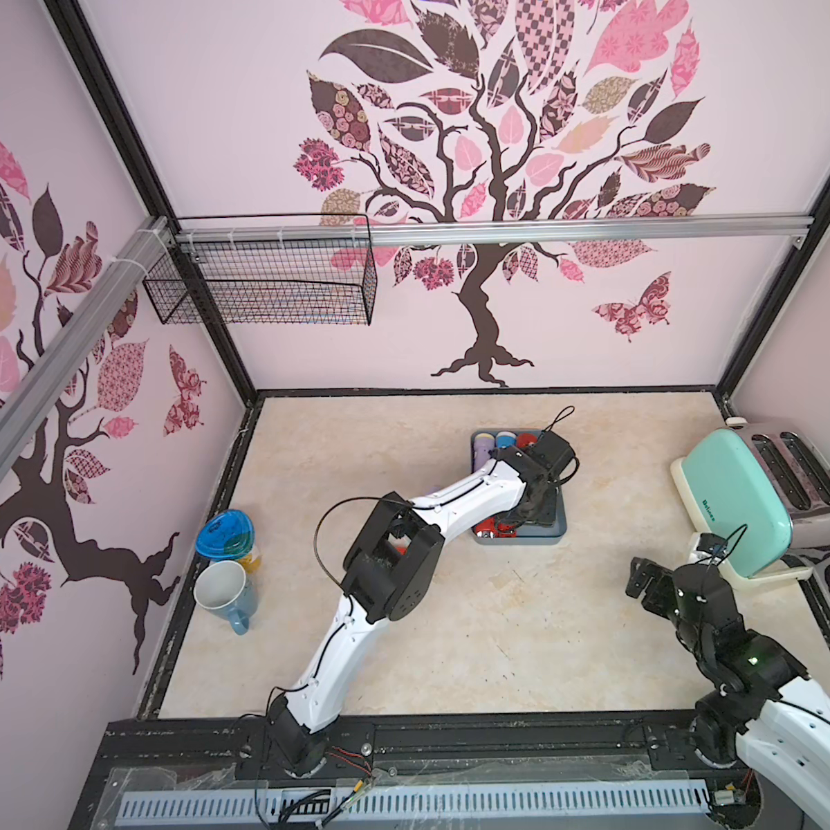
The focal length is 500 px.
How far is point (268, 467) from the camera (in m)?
1.099
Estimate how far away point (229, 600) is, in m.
0.806
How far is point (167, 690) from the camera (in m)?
0.811
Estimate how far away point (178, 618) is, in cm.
93.3
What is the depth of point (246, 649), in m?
0.841
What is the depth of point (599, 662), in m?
0.837
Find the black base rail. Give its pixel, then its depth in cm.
(656, 746), 74.5 cm
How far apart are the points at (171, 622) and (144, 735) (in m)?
0.199
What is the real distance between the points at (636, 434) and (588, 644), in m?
0.504
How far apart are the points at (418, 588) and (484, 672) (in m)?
0.330
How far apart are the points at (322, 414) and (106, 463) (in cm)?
48.4
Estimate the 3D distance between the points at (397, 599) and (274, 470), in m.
0.640
